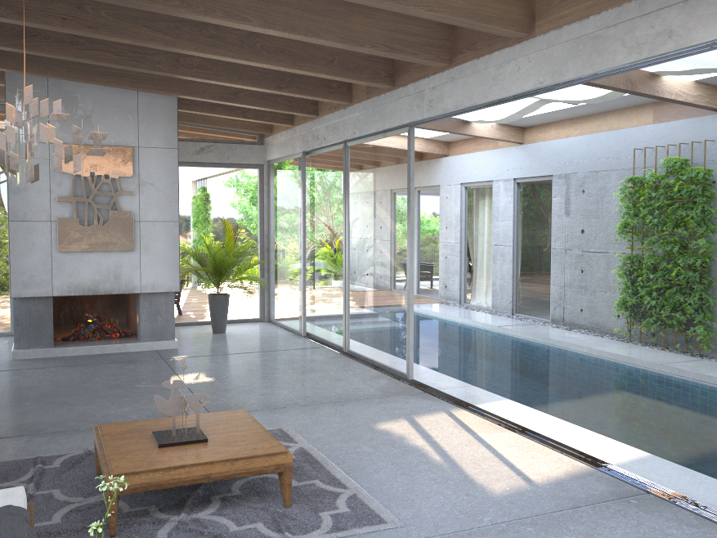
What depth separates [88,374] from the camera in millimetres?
8225

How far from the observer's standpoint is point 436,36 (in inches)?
255

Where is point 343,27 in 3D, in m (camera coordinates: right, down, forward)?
(-0.12, -2.05, 6.13)

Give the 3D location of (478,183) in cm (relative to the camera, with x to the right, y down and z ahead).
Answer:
(235, -167, 1408)

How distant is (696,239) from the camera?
9.30 metres

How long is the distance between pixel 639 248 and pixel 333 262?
4248 millimetres

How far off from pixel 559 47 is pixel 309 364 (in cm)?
494

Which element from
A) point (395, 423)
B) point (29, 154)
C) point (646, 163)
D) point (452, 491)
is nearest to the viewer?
point (29, 154)

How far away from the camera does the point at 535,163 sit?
12.4 meters

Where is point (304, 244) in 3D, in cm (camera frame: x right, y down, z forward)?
(-80, -36, 1075)

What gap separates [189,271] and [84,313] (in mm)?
1892

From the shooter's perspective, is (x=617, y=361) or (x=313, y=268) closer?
(x=617, y=361)

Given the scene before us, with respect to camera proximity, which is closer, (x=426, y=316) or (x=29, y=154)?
(x=29, y=154)

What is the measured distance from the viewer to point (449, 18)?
17.2 feet

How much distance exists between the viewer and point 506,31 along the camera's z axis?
17.8 ft

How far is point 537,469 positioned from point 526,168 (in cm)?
839

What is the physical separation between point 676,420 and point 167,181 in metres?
6.76

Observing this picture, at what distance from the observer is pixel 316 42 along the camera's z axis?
6.14 metres

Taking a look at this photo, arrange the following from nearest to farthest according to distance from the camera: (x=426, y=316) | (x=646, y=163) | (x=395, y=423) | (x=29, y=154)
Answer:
(x=29, y=154) → (x=395, y=423) → (x=646, y=163) → (x=426, y=316)

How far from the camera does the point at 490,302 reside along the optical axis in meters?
13.9

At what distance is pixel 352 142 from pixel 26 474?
18.3 feet

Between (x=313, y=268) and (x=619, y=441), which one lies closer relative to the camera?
(x=619, y=441)

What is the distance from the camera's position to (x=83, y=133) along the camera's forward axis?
30.3 ft
